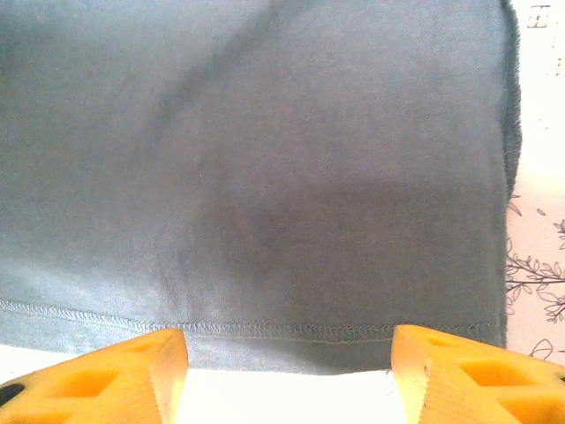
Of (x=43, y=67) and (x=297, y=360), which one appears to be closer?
(x=297, y=360)

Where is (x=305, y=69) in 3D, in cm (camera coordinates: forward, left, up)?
(14.3, -0.8, 5.9)

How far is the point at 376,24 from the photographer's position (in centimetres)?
14.0

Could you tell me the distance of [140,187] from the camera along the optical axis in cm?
14.8

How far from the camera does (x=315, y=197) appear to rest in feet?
0.452

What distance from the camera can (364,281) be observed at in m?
0.132

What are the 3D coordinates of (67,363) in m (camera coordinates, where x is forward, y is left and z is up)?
(0.072, 0.046, -0.032)

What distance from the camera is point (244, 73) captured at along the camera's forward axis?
146 millimetres

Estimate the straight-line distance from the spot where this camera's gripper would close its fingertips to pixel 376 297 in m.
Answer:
0.051

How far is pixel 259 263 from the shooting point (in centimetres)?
13.9

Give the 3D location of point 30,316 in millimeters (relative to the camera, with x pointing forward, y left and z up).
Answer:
(151, 113, -47)

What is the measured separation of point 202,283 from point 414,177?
9.4 cm

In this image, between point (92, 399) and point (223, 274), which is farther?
point (223, 274)

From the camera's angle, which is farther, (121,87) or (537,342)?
(121,87)

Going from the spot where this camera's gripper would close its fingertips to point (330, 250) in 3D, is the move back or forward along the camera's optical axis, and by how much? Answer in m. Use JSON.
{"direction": "forward", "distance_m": 0.042}

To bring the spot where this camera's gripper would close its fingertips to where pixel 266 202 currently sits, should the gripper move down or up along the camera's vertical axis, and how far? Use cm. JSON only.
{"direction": "up", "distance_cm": 3.9}

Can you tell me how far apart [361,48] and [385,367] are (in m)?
0.128

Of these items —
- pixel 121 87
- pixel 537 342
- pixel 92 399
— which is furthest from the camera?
pixel 121 87

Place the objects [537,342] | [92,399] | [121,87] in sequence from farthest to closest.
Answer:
1. [121,87]
2. [537,342]
3. [92,399]

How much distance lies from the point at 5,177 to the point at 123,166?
58 mm

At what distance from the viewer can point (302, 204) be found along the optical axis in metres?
0.138

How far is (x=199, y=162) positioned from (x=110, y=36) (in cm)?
7.2

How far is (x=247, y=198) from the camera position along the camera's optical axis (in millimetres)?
141

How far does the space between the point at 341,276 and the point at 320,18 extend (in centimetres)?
10.6

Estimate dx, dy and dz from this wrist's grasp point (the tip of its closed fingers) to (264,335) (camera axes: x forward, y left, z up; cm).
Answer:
(4.2, 0.9, -1.3)

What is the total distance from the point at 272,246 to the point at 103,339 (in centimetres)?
8.5

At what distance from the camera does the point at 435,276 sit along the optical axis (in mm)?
129
